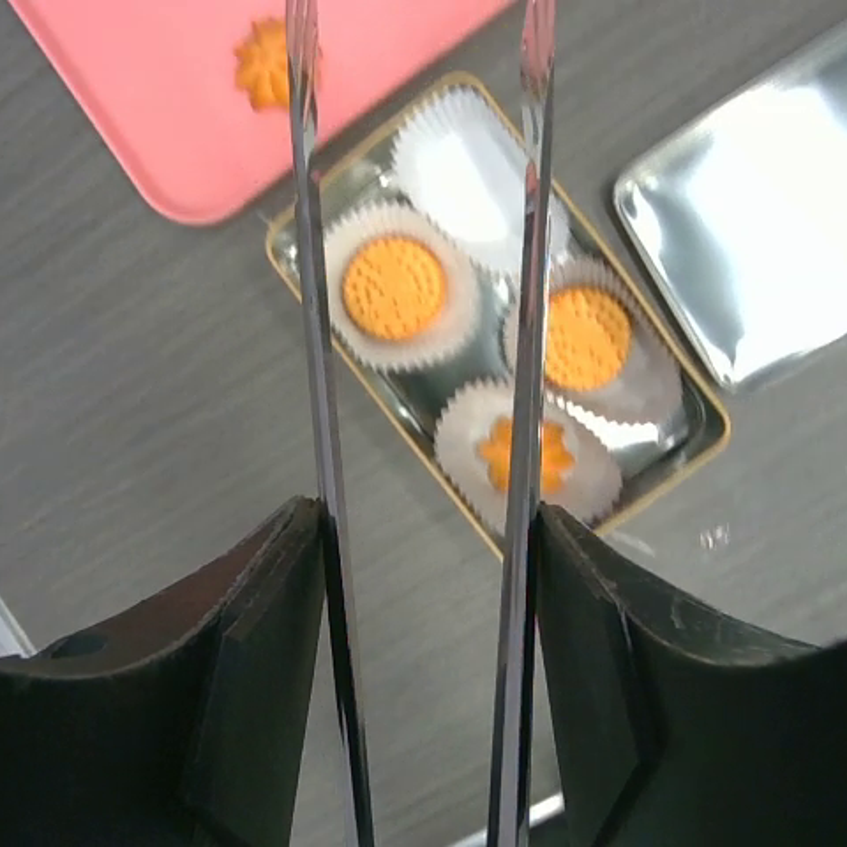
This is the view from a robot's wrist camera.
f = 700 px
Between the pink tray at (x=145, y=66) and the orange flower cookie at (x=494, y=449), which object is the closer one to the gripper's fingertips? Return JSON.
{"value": "orange flower cookie"}

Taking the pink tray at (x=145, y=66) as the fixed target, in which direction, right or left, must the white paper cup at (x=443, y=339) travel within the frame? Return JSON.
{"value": "left"}

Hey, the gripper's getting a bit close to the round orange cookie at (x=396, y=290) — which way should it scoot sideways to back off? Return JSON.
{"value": "right"}

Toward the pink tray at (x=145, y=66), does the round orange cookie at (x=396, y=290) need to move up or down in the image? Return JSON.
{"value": "up"}

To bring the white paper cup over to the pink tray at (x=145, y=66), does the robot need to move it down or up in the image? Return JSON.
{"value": "up"}

